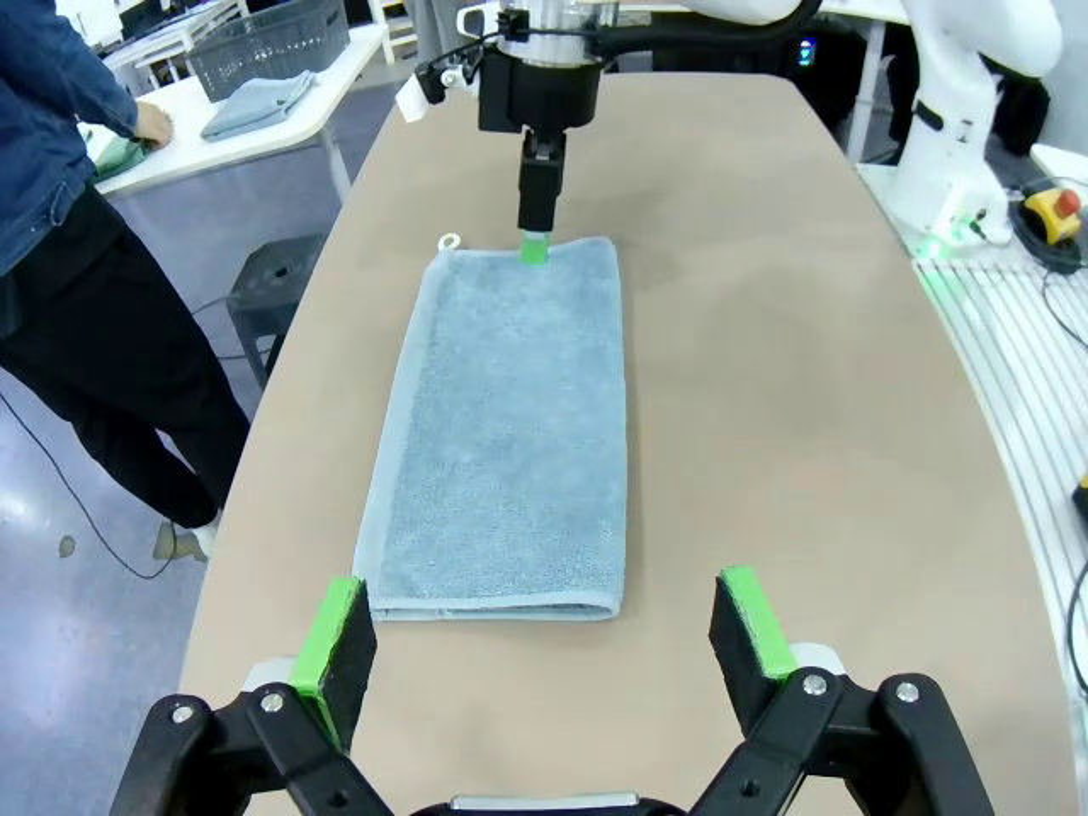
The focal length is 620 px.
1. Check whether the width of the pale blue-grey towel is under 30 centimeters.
yes
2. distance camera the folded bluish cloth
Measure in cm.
approx. 84.6 centimeters
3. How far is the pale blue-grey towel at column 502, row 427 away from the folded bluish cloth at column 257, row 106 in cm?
approx. 78.8 centimeters
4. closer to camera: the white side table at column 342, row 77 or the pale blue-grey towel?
the pale blue-grey towel
